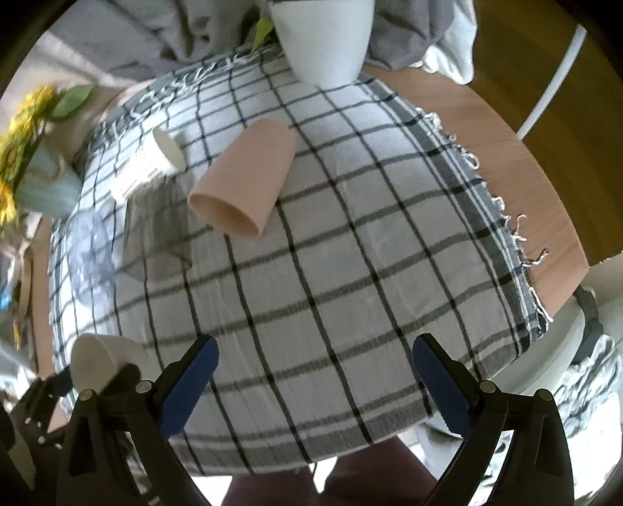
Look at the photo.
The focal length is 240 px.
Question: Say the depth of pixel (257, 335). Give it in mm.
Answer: 203 mm or so.

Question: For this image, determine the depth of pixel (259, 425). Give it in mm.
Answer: The camera is 180 mm from pixel (259, 425).

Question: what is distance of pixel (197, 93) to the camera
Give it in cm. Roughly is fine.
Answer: About 31 cm.

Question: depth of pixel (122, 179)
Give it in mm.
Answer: 209 mm from the camera.

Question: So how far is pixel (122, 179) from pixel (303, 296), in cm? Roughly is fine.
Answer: Around 26 cm.

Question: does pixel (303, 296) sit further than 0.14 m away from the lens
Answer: yes

